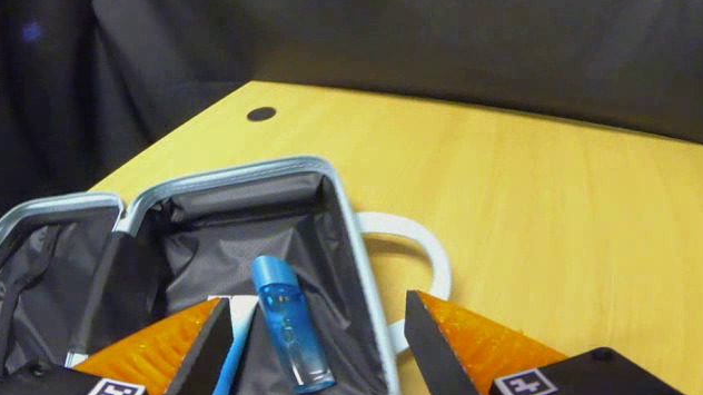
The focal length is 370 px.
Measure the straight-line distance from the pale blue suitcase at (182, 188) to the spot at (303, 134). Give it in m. about 0.251 metres
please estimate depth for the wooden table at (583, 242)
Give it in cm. about 32.5 centimetres
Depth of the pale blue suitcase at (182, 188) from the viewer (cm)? about 35.7 centimetres
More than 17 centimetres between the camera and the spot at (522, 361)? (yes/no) no
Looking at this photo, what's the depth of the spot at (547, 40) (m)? about 0.416 metres
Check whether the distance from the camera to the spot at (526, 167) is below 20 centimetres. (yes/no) no
